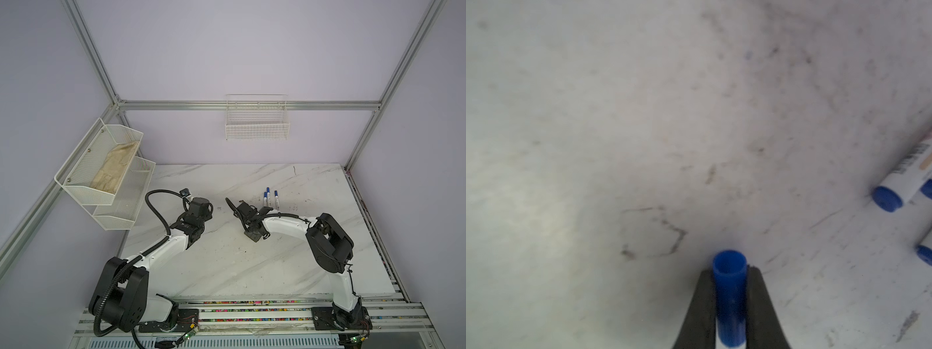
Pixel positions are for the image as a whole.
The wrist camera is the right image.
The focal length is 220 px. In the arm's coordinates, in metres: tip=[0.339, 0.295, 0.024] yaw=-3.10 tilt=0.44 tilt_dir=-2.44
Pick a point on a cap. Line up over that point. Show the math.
Cap: at (729, 304)
Where the gripper would land: (725, 280)
Gap right in the picture ~ -0.002 m
Gap up in the picture ~ -0.001 m
Picture right, in the arm's axes = (cos(yaw), sin(yaw)) = (cos(-3.10), sin(-3.10)) = (-0.999, -0.042)
Picture up, in the arm's axes = (-sin(yaw), cos(yaw)) = (0.042, -0.999)
Move = gap right * picture right + gap up * picture up = -0.002 * (-0.999, -0.042) + (-0.001) * (0.042, -0.999) = (0.002, 0.001) m
Goal = tip + move = (0.339, 0.295) + (0.002, 0.001) = (0.341, 0.296) m
Distance to move = sqrt(0.002**2 + 0.001**2) = 0.002 m
Lined up before moving (within 0.02 m)? 0.002 < 0.02, so yes
